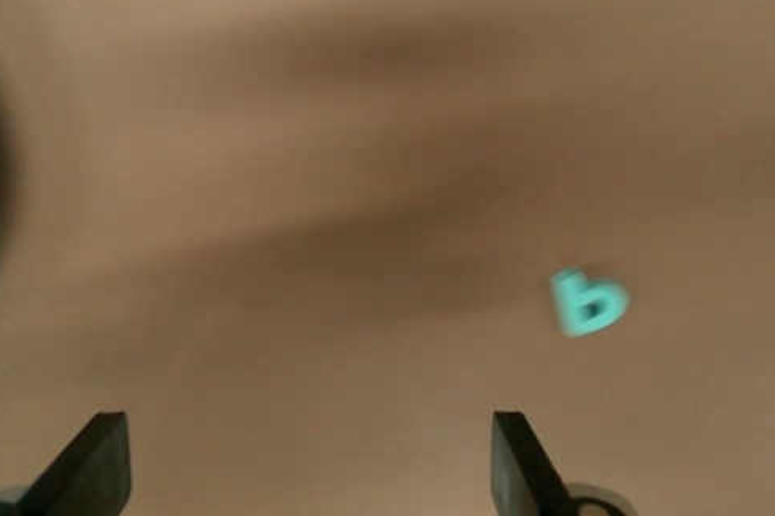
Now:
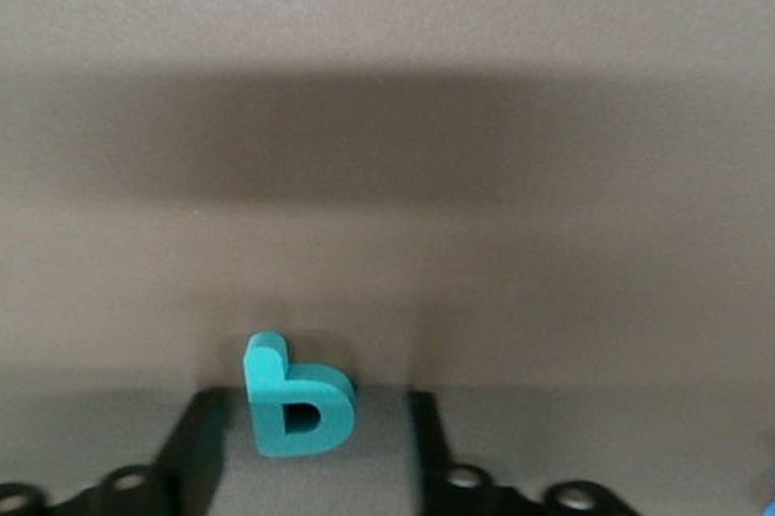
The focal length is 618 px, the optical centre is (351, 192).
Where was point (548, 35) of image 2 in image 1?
[697, 75]
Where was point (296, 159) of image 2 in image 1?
[571, 171]
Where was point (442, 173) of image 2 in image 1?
[650, 159]
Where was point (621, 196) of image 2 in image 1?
[753, 145]
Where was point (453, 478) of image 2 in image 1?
on the gripper
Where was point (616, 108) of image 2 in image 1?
[742, 101]
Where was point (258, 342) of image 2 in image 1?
[565, 271]
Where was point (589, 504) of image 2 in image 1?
on the gripper
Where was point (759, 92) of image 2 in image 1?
out of view
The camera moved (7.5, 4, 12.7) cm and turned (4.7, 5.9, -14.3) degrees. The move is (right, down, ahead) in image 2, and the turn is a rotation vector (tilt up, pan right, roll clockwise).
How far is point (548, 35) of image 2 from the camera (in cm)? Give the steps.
Same point in image 1: (697, 75)
Lens distortion: small
Without the rotation = (697, 75) rotated by (-4.7, -5.9, 14.3) degrees = (627, 207)
Shift in y = 207 - 35 = 172 px
Pixels from centre = 207 - 192 = 15 px
Depth = (focal length * move down - pixels from centre * move ahead) / shift = (618 * 4 - 15 * 12.7) / 172 = (2472 - 190.5) / 172 = 2281.5 / 172 = 13.3 cm
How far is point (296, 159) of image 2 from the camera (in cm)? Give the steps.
Same point in image 1: (571, 171)
Lens distortion: small
Without the rotation = (571, 171) rotated by (-4.7, -5.9, 14.3) degrees = (495, 267)
Shift in x = 495 - 296 = 199 px
Pixels from centre = 495 - 351 = 144 px
Depth = (focal length * move right - pixels from centre * move ahead) / shift = (618 * 7.5 - 144 * 12.7) / 199 = (4635 - 1828.8) / 199 = 2806.2 / 199 = 14.1 cm
